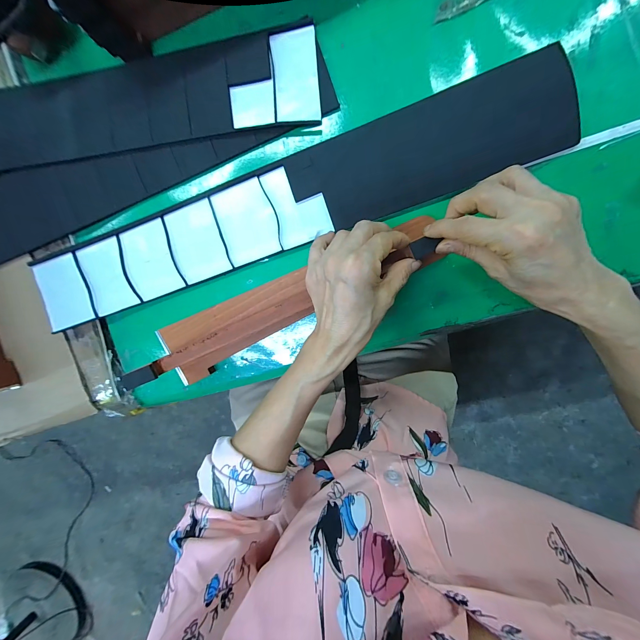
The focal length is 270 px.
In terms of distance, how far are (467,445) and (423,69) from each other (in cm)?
110.1

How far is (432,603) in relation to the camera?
14.1cm

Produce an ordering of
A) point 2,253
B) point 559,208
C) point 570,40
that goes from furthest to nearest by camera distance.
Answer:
point 2,253 → point 570,40 → point 559,208

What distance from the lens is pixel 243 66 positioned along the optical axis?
301mm

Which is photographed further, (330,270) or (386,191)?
(386,191)

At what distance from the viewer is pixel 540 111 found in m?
0.27

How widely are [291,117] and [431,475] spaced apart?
365 millimetres

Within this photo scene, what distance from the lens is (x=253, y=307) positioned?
1.073ft

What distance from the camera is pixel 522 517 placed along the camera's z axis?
0.16m

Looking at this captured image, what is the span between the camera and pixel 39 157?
13.29 inches

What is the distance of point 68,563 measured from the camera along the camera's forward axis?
4.300 ft

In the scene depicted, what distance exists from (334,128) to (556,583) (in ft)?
1.31

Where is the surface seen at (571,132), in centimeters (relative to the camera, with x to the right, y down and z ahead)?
(25.2, -18.7, 27.5)

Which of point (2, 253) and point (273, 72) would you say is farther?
point (2, 253)

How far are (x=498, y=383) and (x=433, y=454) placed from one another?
79.1 centimetres

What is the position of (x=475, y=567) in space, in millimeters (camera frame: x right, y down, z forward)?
(86, 137, 152)

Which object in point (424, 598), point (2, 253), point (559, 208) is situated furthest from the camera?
point (2, 253)

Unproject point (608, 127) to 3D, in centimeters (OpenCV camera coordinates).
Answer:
(29.5, -19.7, 28.1)

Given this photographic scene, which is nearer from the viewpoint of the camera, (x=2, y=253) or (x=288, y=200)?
(x=288, y=200)

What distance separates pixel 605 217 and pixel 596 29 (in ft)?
0.59

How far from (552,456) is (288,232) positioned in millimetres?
1244

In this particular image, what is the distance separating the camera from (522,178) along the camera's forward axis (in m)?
0.20

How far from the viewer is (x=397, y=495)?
179 millimetres
